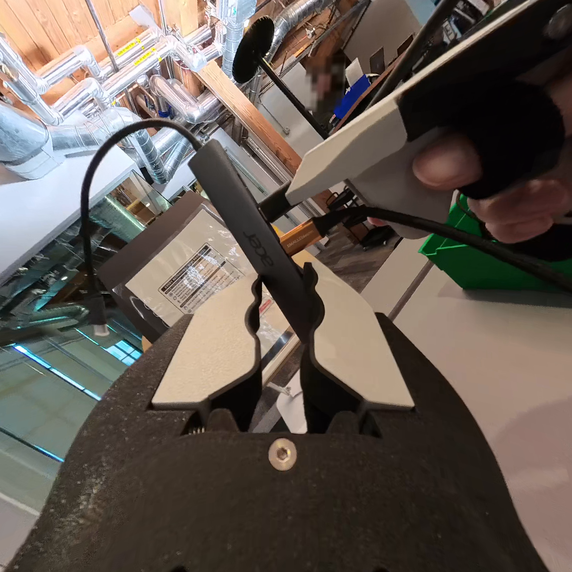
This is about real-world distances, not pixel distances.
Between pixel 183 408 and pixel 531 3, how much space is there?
0.135m

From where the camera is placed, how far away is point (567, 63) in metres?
0.075

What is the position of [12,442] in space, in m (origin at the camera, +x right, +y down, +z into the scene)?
(-3.261, 1.870, 2.866)

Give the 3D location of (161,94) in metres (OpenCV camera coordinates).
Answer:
(-1.412, -2.175, 2.731)

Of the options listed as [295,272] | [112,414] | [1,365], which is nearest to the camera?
[112,414]

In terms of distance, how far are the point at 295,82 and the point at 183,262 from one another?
19.572ft

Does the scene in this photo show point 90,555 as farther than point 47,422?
No

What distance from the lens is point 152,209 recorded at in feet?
12.302

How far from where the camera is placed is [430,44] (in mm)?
2434

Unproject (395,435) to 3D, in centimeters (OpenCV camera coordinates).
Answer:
(2.6, 3.5, 5.6)

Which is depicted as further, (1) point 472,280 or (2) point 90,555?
(1) point 472,280

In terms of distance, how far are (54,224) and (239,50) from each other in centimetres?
217.4

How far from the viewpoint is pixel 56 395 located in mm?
3872

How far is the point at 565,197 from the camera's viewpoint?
0.329 ft

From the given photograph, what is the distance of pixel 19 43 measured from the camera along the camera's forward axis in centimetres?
196.3

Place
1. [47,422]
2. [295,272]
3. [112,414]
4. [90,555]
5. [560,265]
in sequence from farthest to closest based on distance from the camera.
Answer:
[47,422], [560,265], [295,272], [112,414], [90,555]

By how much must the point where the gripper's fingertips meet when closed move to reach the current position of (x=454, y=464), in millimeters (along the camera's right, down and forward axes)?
(37, 47, -92)

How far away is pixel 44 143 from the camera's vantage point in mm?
1972

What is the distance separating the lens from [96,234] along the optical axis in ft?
12.195

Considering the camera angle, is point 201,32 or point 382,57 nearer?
point 382,57

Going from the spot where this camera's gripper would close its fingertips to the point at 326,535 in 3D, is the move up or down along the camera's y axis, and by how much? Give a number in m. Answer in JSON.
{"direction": "down", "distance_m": 0.050}

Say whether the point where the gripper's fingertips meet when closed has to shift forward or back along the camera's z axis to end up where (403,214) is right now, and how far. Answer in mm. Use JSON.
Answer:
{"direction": "back", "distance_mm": 40}

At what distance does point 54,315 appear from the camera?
433.1cm

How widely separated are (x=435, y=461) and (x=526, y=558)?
0.016m

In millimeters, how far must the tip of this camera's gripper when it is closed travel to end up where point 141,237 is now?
538

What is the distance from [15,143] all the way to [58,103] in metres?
0.461

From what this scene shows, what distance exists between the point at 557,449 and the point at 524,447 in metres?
0.022
